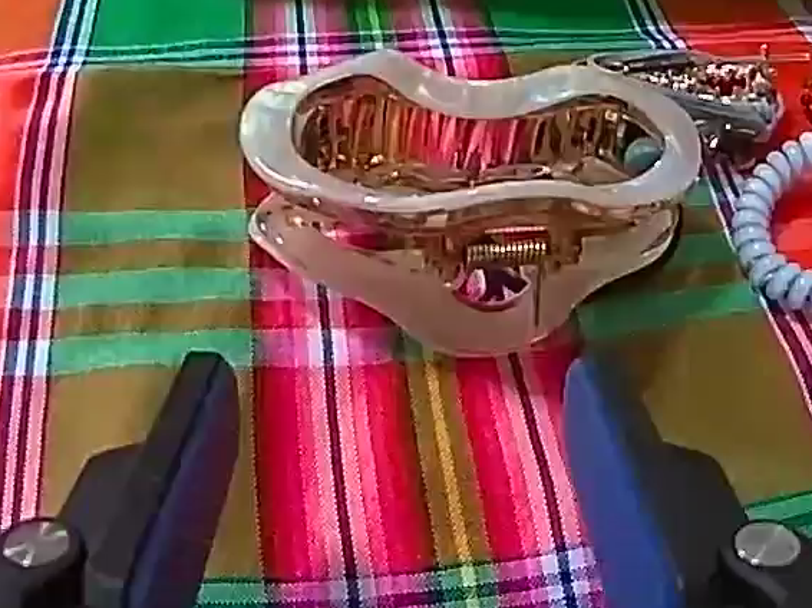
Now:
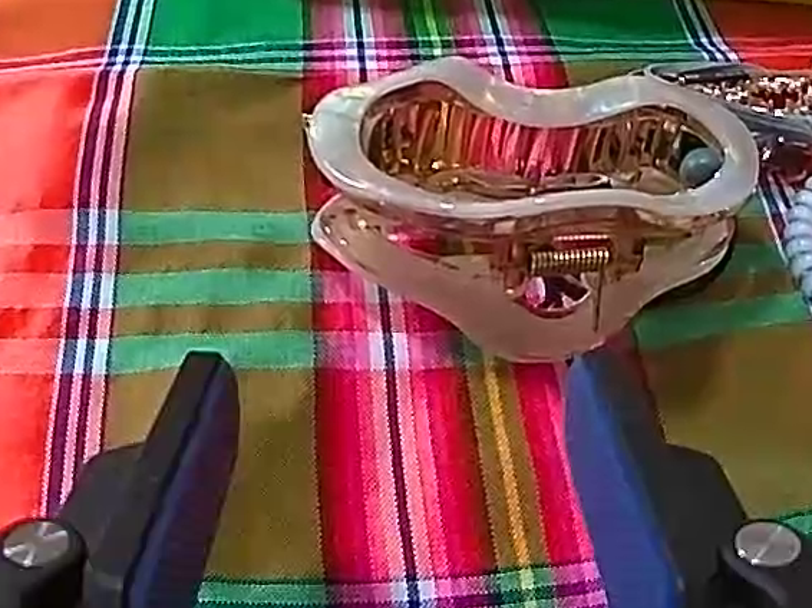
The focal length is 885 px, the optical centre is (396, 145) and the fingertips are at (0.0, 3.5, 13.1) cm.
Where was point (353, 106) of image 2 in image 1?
[284, 102]
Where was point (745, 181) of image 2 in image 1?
[686, 170]
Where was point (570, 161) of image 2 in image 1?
[510, 152]
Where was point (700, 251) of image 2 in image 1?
[642, 242]
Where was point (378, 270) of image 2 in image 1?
[315, 267]
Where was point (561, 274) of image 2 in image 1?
[501, 267]
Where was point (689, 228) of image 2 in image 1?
[630, 218]
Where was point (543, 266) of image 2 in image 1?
[480, 259]
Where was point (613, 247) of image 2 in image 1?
[550, 239]
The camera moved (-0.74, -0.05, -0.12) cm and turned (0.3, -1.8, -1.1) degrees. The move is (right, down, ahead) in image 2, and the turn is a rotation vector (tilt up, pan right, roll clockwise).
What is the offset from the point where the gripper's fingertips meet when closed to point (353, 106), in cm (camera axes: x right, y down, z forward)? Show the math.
Same point in image 1: (284, 102)
Lens distortion: small
Without the rotation = (284, 102) rotated by (-0.3, 1.8, 1.1) degrees = (313, 105)
Shift in x = 313 - 353 = -40 px
Pixels from centre = 313 - 396 = -83 px
Depth = (focal length * move right - pixels from centre * move ahead) / shift = (885 * (-0.74) - (-83) * (-0.12)) / (-40) = (-654.9 - 9.96) / (-40) = -664.86 / (-40) = 16.6 cm
Right of the camera = (x - centre x) * depth / focal length = (353 - 396) * 16.6 / 885 = -0.8 cm
Down from the camera = (y - centre y) * depth / focal length = (106 - 145) * 16.6 / 885 = -0.7 cm
Offset = (right, down, depth) - fingertips = (-0.8, -0.7, 16.6) - (0.0, 3.5, 13.1) = (-0.8, -4.2, 3.5) cm
Between the fingers? no
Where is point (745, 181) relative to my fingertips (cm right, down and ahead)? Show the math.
Same point in image 1: (686, 170)
Lens distortion: too large to triangulate
Depth by eye ~ 16.9 cm
Right of the camera ~ 7.0 cm
Down from the camera ~ 0.7 cm
Offset = (right, down, depth) - fingertips = (7.0, 0.7, 16.9) - (0.0, 3.5, 13.1) = (7.0, -2.8, 3.8) cm
Between the fingers? no
